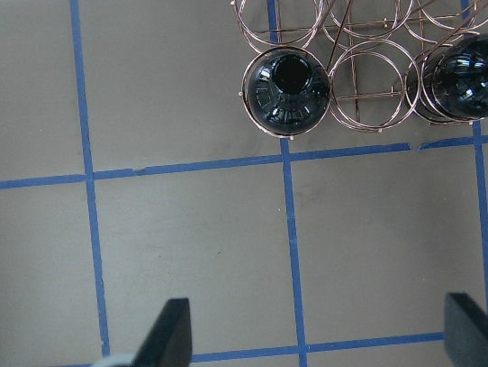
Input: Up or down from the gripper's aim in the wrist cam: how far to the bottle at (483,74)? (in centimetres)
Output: 10.3 up
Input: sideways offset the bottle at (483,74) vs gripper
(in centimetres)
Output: 14.7 right
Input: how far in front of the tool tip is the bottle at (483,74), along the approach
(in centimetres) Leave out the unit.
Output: 18.3
